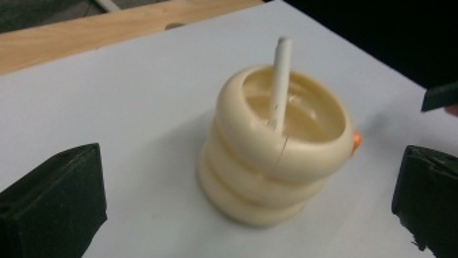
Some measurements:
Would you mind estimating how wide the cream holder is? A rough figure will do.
roughly 5 inches
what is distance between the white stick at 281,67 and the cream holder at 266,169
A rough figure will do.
roughly 3 inches
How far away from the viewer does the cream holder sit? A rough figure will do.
roughly 7 inches
